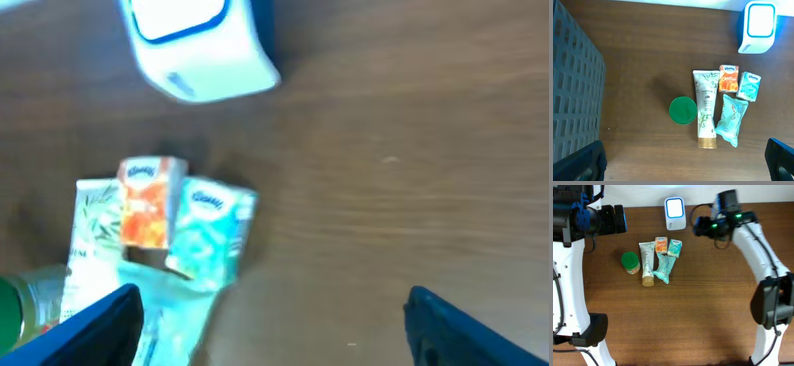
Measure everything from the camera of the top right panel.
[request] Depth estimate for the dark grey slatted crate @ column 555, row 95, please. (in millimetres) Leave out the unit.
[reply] 259
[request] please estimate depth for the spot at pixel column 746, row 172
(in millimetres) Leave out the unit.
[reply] 434
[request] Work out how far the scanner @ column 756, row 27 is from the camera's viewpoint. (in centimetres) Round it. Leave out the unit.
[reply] 42
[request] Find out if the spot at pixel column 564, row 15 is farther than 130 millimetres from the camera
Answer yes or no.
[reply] yes
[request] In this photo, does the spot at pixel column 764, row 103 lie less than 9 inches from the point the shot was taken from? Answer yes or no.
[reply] no
